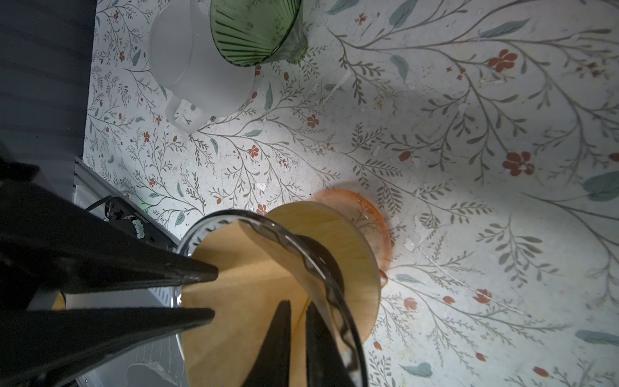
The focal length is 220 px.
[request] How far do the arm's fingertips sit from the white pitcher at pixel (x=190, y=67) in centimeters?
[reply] Distance from the claw tips to the white pitcher at pixel (x=190, y=67) is estimated at 22.6 cm.
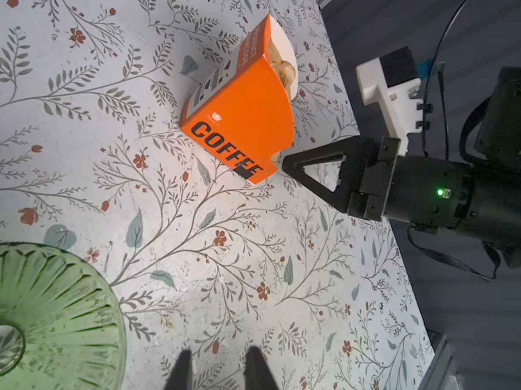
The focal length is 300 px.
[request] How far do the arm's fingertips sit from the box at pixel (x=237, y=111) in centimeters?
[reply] Distance from the claw tips to the box at pixel (x=237, y=111) is estimated at 21.2 cm.
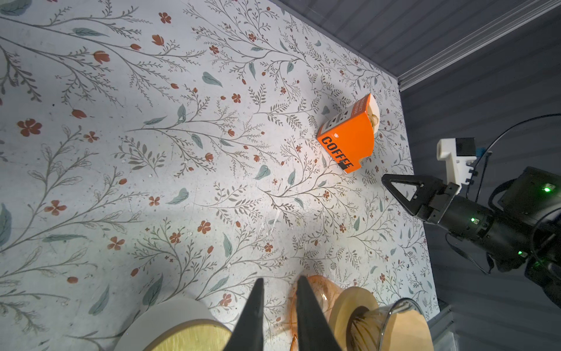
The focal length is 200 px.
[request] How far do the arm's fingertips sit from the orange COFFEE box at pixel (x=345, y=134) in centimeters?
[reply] Distance from the claw tips to the orange COFFEE box at pixel (x=345, y=134) is estimated at 33.5 cm.
